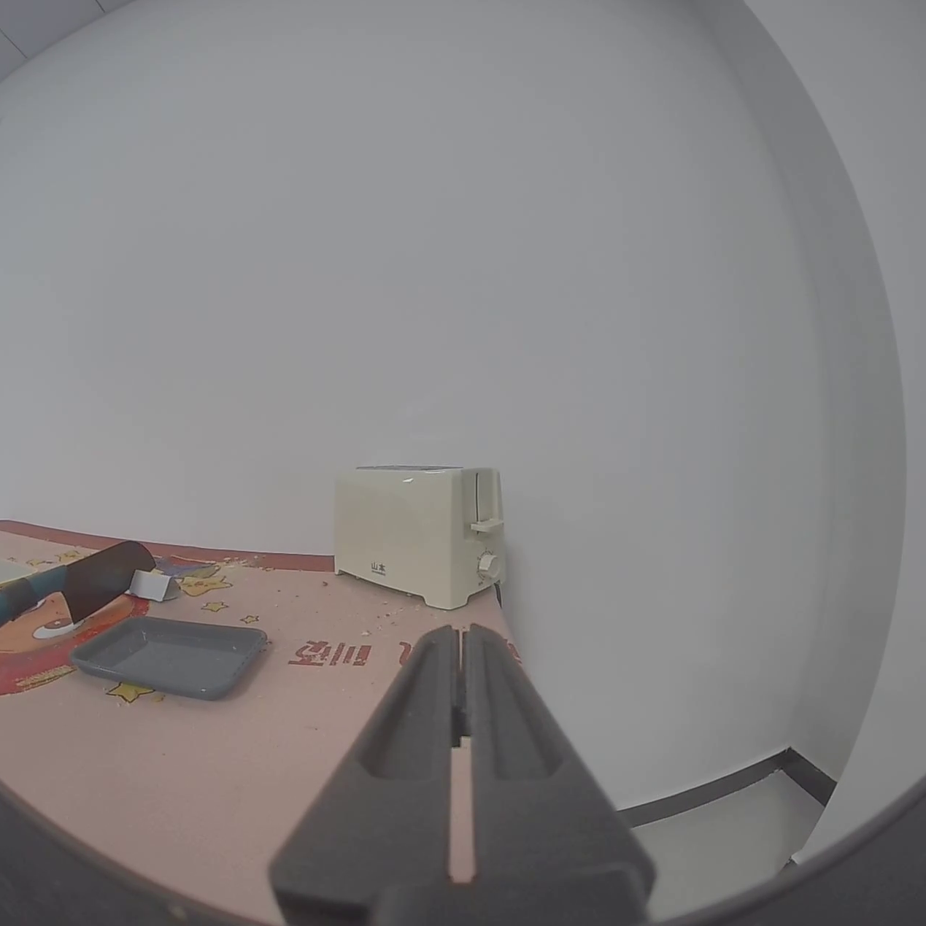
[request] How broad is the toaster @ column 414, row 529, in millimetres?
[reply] around 153 mm
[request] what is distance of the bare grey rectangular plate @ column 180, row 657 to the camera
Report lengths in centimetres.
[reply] around 24.6 cm
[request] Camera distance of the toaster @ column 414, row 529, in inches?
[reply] around 17.2 in
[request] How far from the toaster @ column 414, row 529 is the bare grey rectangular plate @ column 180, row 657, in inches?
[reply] around 10.8 in
